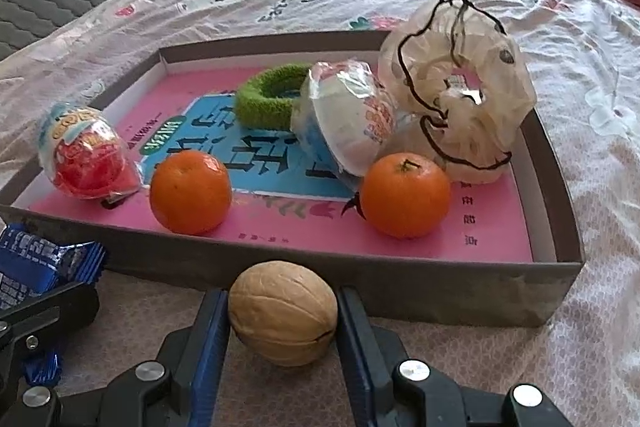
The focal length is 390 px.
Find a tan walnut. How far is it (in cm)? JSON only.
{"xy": [283, 312], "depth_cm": 10.2}
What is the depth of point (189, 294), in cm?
15.8
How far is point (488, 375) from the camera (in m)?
0.109
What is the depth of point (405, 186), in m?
0.143
